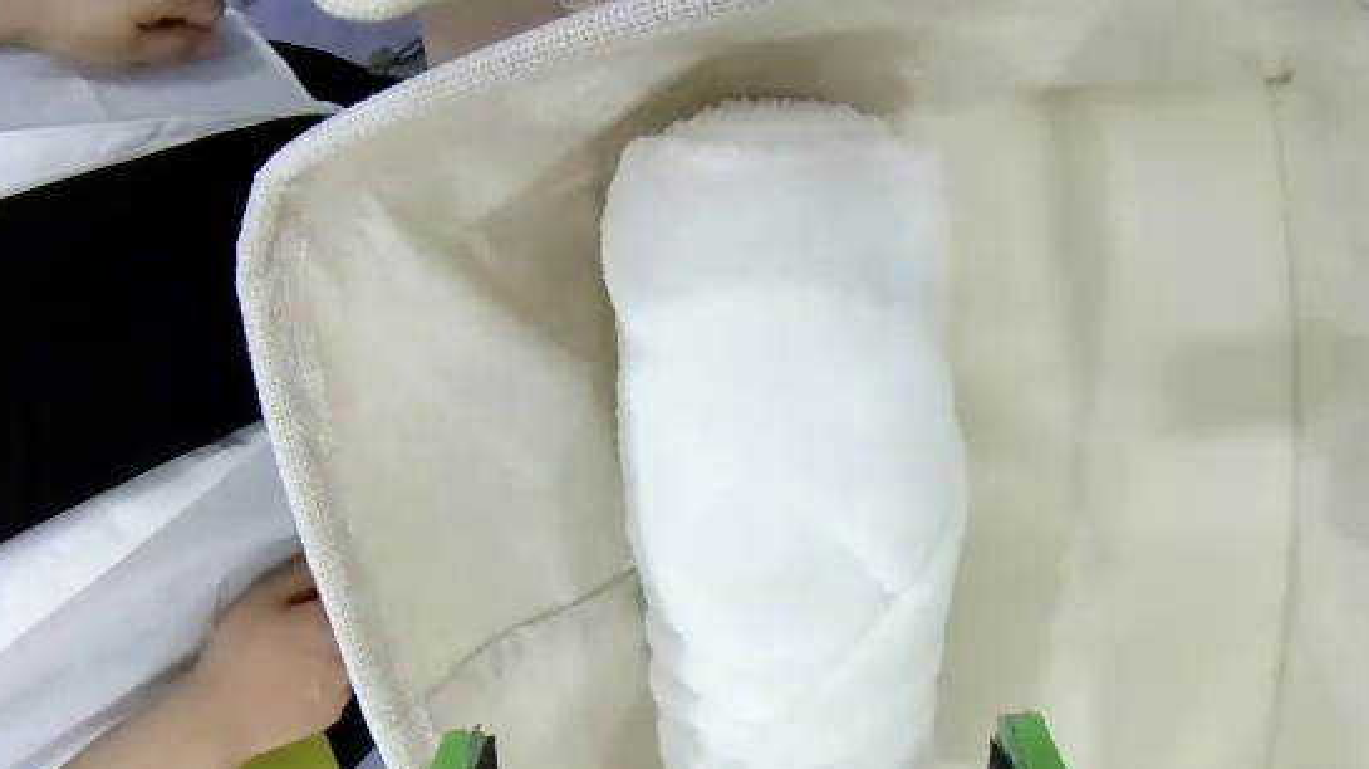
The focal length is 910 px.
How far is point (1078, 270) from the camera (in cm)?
22.5
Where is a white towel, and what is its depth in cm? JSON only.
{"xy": [774, 229], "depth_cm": 18.2}
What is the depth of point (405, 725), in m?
0.207
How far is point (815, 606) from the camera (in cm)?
21.3
